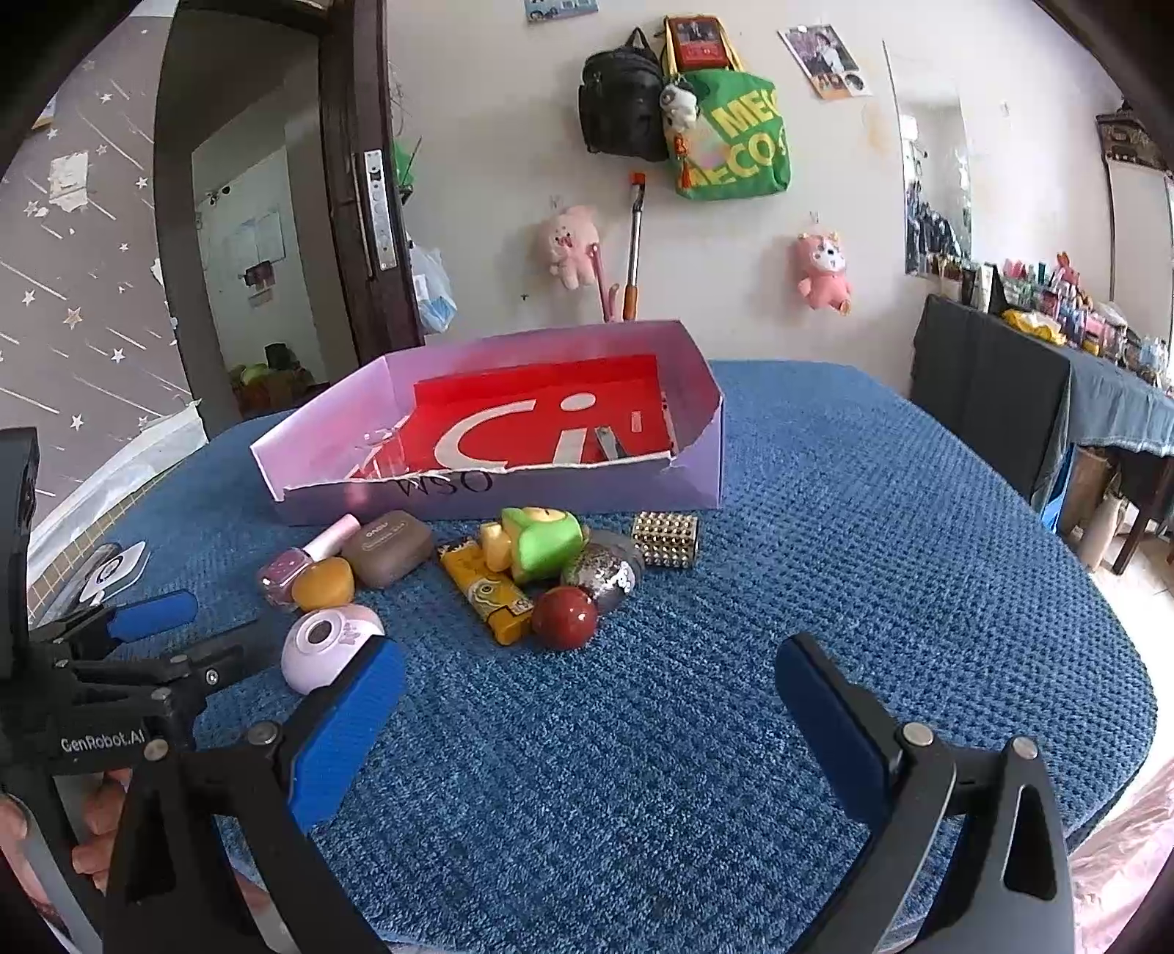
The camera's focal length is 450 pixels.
So if the studded gold cylinder seen at x=666, y=538 were to go to where the red ball seen at x=564, y=617 is, what's that move in the camera's left/right, up/down and forward/back? Report lengths in inches.
left by 1.7 inches, down by 1.1 inches and back by 1.2 inches
Is the gripper opening of 2.8 inches wide enough to fit around the studded gold cylinder?
yes
Is the gripper opening of 0.53 inches too narrow to fit around the red ball?
yes
